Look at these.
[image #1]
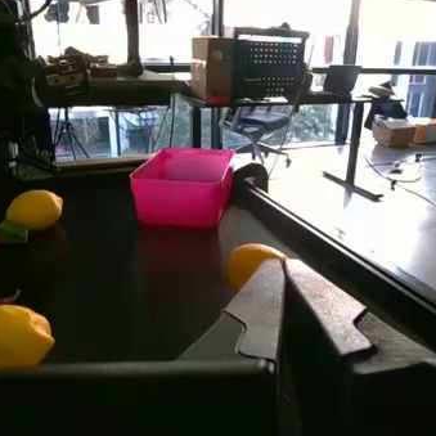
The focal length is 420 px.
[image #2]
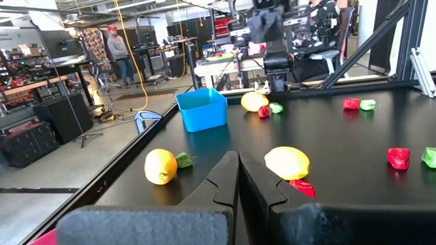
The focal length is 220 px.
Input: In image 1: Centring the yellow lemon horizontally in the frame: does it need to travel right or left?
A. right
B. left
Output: A
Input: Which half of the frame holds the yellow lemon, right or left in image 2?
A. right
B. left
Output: A
